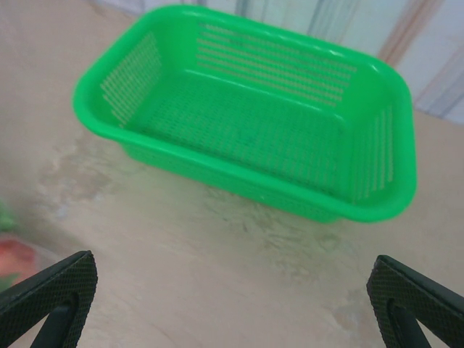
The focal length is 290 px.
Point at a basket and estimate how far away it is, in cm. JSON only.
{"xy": [254, 123], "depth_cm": 43.3}
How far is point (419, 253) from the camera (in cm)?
35.1
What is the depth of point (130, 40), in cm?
36.5
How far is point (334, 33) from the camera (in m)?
0.483
